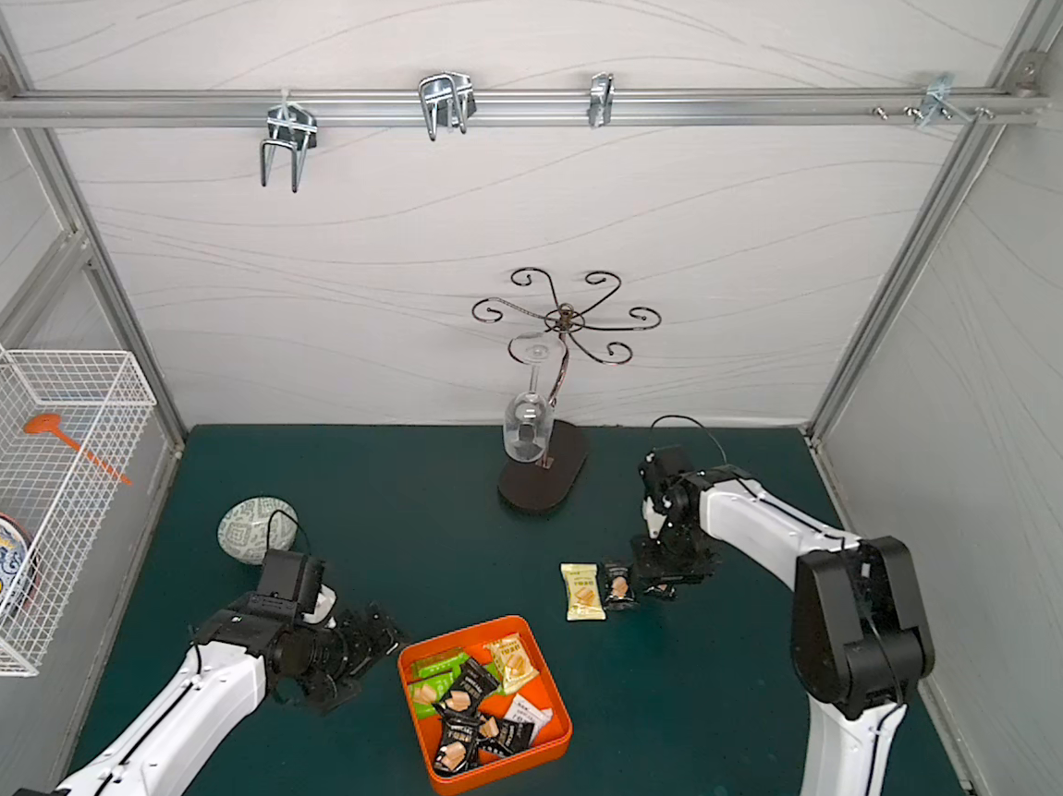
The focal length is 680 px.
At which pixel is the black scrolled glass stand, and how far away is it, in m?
(536, 486), 1.153 m
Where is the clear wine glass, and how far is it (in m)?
(530, 421), 0.966 m
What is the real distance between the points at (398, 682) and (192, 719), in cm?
39.8
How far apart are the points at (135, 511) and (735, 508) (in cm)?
98.7
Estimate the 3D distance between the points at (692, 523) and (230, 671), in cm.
49.8
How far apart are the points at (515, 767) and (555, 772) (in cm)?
5.7
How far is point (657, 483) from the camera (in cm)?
85.1
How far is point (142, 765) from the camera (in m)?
0.463
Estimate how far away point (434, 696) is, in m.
0.888
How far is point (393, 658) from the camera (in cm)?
78.2
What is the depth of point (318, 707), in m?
0.765
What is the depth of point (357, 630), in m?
0.763
